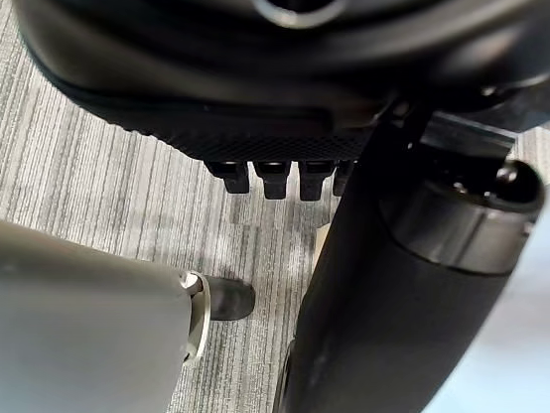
point-to-point distance pixel (443, 203)–pixel (541, 64) (m) = 0.026
point-to-point distance pixel (338, 378)–pixel (267, 209) (m) = 0.458
point-to-point distance pixel (510, 205)–pixel (21, 335) (m) = 0.123
camera range gap pixel (21, 335) over pixel (443, 203) (m) = 0.036
camera distance difference pixel (267, 209) vs pixel (541, 64) (m) = 0.479
farther from camera (pixel (182, 164) vs pixel (510, 205)) = pixel (182, 164)
pixel (338, 378) camera distance (m) = 0.069
